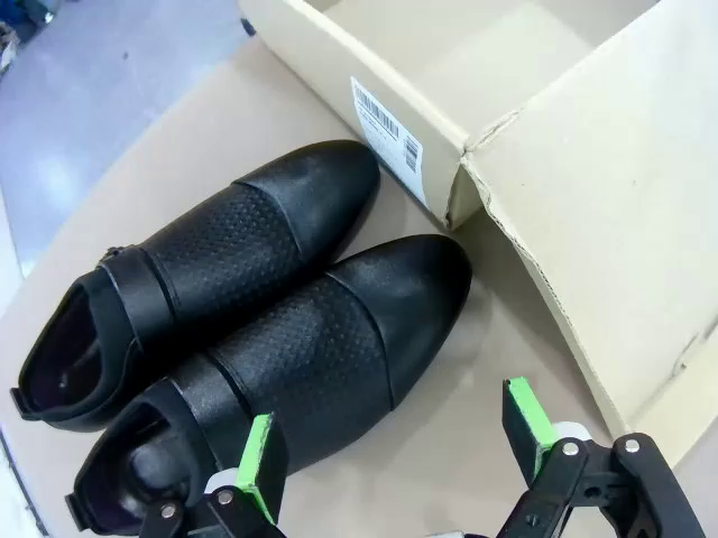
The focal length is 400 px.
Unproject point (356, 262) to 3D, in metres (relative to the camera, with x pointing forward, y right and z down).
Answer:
(0.223, -0.006, -0.016)

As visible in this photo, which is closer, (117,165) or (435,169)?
(435,169)

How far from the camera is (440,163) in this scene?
156mm

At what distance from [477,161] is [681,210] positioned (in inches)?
5.16

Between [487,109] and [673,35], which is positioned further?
[487,109]

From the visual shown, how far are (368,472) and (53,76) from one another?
95.65 inches

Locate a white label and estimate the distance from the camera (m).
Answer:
(388, 123), 0.170 m

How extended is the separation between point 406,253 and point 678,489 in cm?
17.8

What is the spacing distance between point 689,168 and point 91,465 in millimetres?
360

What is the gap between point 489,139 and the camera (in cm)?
13.4

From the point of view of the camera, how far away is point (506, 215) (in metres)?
0.14

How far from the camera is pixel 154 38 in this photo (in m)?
1.37

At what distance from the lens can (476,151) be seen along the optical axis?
13.4 cm

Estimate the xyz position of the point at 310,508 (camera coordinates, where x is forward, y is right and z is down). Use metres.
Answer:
(0.242, -0.038, 0.145)

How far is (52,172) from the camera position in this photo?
1378 millimetres

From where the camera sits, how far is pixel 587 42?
0.25m

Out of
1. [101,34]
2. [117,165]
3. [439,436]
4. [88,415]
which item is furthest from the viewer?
[101,34]

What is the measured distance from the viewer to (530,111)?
5.24 inches
